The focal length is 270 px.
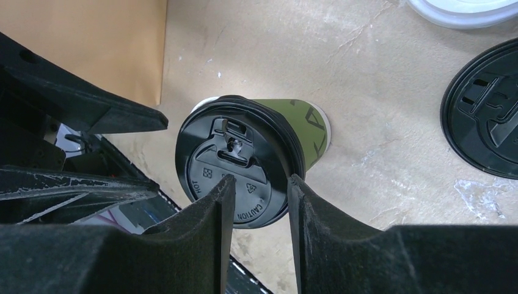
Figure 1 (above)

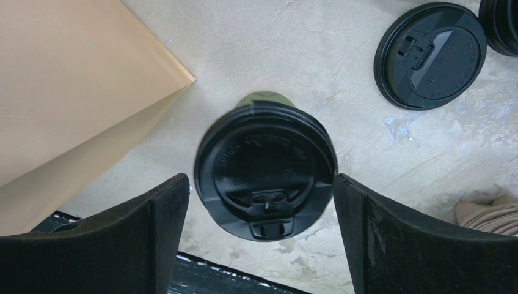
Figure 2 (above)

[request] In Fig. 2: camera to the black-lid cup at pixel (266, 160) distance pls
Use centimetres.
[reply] 13.9 cm.
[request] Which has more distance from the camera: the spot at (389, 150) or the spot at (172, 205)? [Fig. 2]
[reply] The spot at (389, 150).
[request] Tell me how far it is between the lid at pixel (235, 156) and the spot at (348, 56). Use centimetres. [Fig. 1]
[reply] 13.4 cm.
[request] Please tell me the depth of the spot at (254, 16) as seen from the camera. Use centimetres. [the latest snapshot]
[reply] 22.6 cm.
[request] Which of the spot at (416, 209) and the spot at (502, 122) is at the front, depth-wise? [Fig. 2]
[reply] The spot at (502, 122).
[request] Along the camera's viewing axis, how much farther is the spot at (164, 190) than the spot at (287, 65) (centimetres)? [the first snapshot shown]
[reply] 18.9 cm.
